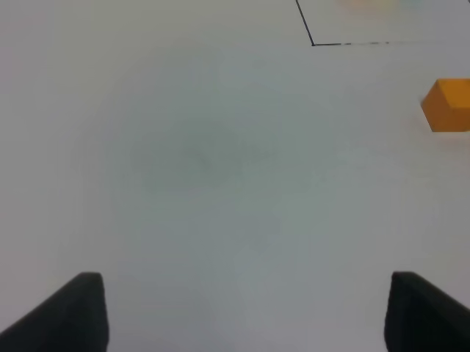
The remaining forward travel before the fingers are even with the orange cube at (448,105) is 12.7 inches.
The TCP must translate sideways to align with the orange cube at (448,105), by 7.9 inches right.
